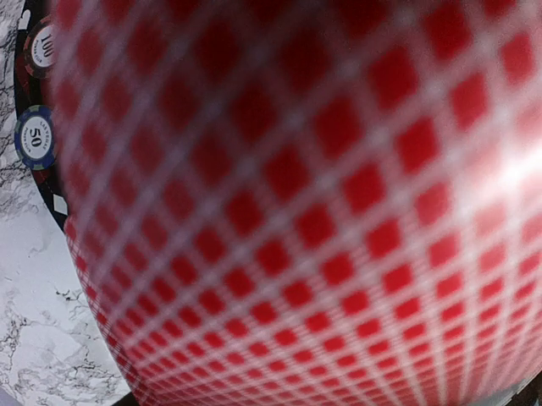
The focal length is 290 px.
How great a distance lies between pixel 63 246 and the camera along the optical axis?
0.165 m

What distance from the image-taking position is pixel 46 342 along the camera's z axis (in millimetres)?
187

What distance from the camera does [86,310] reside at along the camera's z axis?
0.600ft

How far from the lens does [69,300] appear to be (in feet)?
0.585

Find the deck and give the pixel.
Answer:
[296, 203]

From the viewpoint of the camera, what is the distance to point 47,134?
128 millimetres

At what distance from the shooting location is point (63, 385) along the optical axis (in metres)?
0.205

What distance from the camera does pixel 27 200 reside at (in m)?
0.151
